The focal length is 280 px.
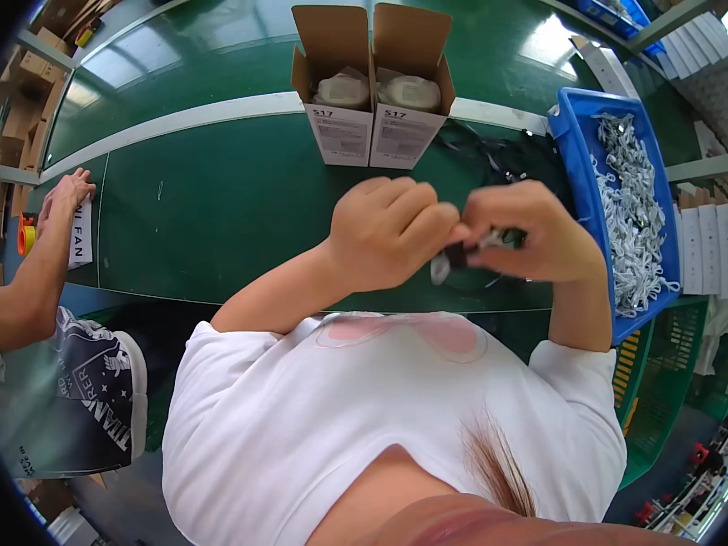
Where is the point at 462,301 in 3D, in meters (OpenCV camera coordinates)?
(0.143, 0.042, 0.392)

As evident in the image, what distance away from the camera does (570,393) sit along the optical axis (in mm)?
204

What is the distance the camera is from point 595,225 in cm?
31.6

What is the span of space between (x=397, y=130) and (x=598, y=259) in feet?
0.74

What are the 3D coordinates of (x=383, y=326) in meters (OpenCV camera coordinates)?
(0.018, 0.051, 0.265)

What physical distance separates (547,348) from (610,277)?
167mm

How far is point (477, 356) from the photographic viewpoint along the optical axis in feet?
0.74

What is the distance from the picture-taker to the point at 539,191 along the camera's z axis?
17.0 centimetres

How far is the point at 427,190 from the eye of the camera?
0.18 m

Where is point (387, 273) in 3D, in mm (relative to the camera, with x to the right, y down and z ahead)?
(17, 0, 203)

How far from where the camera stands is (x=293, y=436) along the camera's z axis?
0.582ft

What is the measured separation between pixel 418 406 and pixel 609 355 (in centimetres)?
27.3

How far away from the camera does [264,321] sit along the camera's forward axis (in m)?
0.28

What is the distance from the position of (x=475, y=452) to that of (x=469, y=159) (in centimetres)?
36.2

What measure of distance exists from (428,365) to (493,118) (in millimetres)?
381

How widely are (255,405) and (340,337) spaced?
98mm

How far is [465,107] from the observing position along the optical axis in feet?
1.18

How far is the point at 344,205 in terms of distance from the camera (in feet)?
0.67
